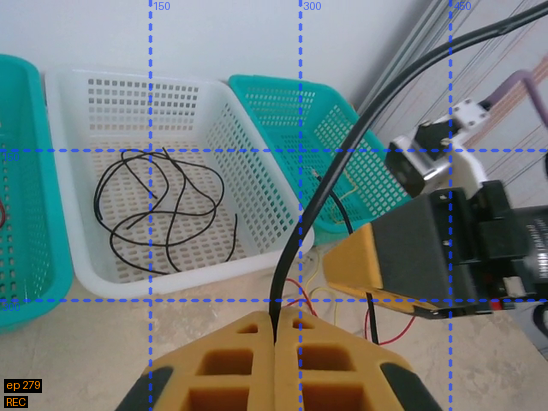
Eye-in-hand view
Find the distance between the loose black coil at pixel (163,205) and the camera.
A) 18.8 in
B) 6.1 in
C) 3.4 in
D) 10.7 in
A
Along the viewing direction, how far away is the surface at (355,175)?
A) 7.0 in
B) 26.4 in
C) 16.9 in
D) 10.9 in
B
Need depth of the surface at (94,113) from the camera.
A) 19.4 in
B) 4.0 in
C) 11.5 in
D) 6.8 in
A
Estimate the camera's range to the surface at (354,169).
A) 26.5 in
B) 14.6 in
A
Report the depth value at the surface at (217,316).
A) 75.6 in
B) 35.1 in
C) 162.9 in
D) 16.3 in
D
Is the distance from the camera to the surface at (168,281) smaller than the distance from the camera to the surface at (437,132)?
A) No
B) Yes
A
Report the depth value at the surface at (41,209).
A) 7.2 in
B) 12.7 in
B
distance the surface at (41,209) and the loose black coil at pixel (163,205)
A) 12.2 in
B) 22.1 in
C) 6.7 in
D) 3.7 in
C
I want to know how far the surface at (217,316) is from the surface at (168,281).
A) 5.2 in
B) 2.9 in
A
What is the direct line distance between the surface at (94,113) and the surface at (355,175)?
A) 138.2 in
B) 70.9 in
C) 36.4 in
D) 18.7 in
D
